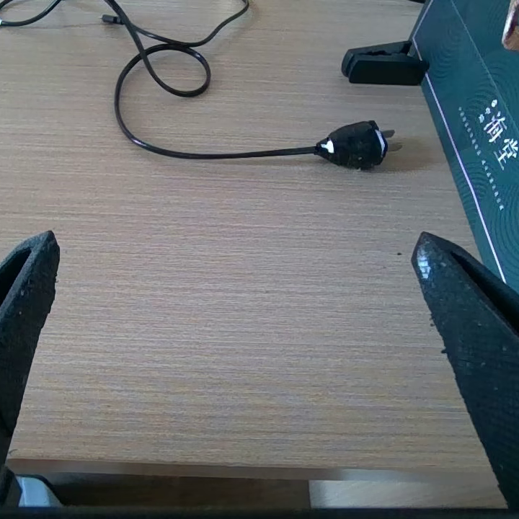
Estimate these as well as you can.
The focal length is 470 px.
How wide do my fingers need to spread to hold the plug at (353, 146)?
Around 36 mm.
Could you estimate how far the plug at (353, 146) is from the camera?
Around 345 mm.
